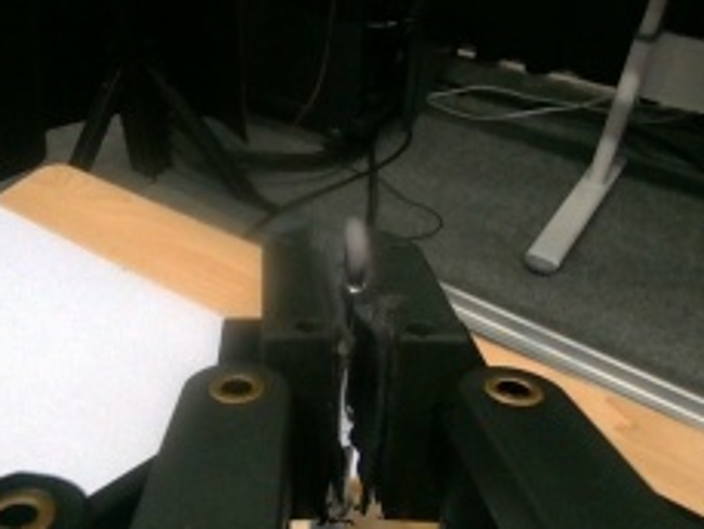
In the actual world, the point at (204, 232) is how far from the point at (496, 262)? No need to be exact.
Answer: About 102cm
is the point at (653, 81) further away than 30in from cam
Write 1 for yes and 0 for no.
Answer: 1
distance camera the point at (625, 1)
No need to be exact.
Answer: About 192cm
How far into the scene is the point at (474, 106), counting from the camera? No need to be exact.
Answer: About 199cm
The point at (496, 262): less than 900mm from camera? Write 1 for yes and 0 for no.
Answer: 0
